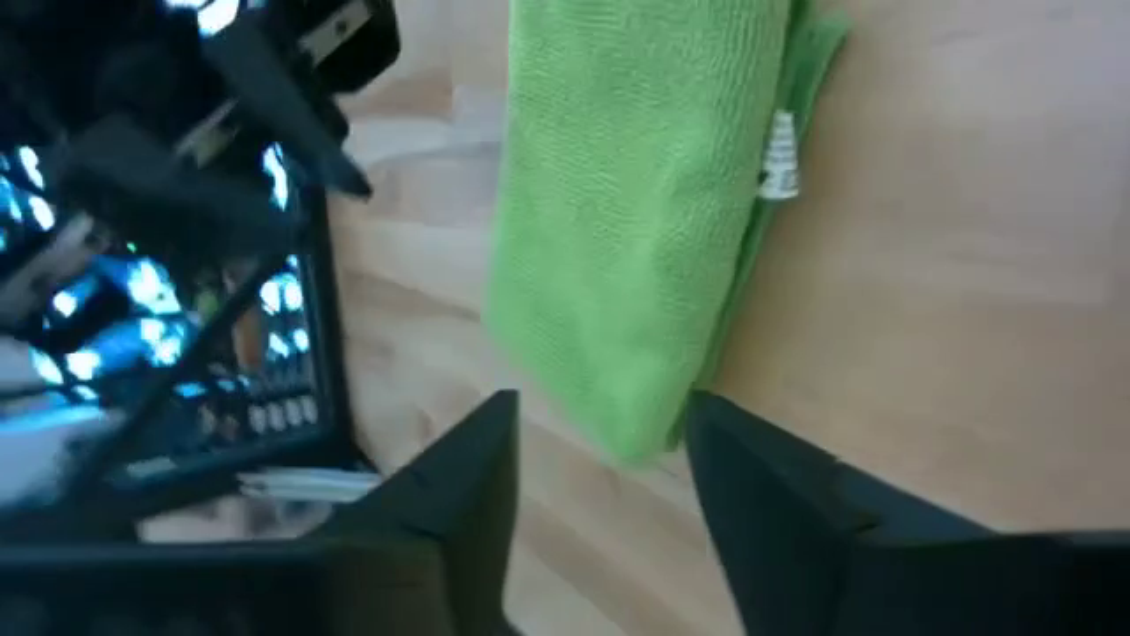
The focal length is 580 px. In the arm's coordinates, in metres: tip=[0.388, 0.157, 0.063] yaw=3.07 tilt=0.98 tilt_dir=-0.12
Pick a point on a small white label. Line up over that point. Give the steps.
Small white label: pixel (779, 188)
Going straight down, the gripper lands at: (842, 339)
Gap right in the image ≈ -0.019 m
Gap up in the image ≈ 0.038 m
Image right, in the arm's axes = (cos(yaw), sin(yaw)) = (cos(3.07), sin(3.07)) = (-0.997, 0.072)
Image up, in the arm's axes = (-sin(yaw), cos(yaw)) = (-0.072, -0.997)
Move = gap right × image right + gap up × image up = -0.019 × (-0.997, 0.072) + 0.038 × (-0.072, -0.997) = (0.016, -0.039) m
New position = tip + move = (0.388, 0.157) + (0.016, -0.039) = (0.404, 0.118) m
Length of the move = √(0.016² + (-0.039)²) = 0.042 m
Lined up before the move (within 0.02 m)? 0.042 ≥ 0.02, so no
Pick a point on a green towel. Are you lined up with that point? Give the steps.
Green towel: pixel (648, 82)
Going straight down, the gripper lands at: (842, 339)
Gap right in the image ≈ -0.051 m
Gap up in the image ≈ 0.064 m
Image right, in the arm's axes = (cos(yaw), sin(yaw)) = (cos(3.07), sin(3.07)) = (-0.997, 0.072)
Image up, in the arm's axes = (-sin(yaw), cos(yaw)) = (-0.072, -0.997)
Move = gap right × image right + gap up × image up = -0.051 × (-0.997, 0.072) + 0.064 × (-0.072, -0.997) = (0.046, -0.067) m
New position = tip + move = (0.388, 0.157) + (0.046, -0.067) = (0.434, 0.090) m
Length of the move = √(0.046² + (-0.067)²) = 0.081 m
Lined up (within 0.02 m)? 0.081 ≥ 0.02, so no
